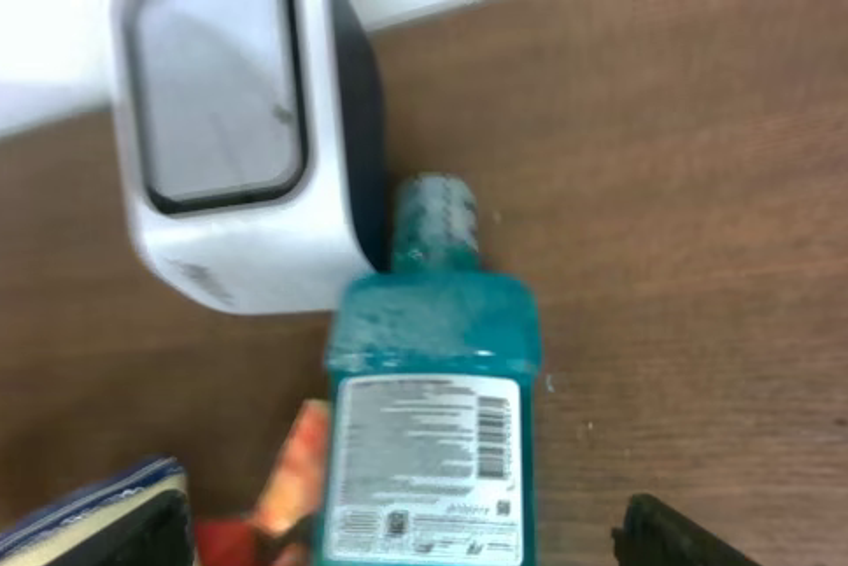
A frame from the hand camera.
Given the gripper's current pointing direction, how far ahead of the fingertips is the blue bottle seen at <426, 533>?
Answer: 5 centimeters or so.
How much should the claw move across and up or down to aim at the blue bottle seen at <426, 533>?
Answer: It needs 1 centimeter to the right and 5 centimeters down.
